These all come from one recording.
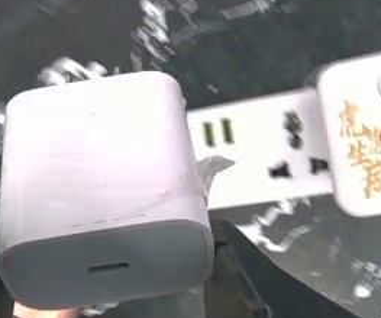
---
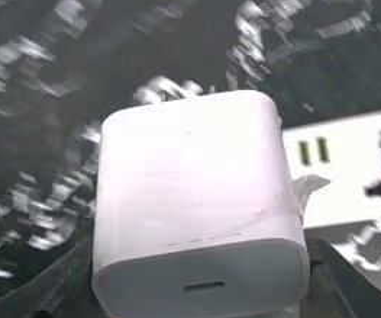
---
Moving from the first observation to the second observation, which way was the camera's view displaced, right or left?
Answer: left
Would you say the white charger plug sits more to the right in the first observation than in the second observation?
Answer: no
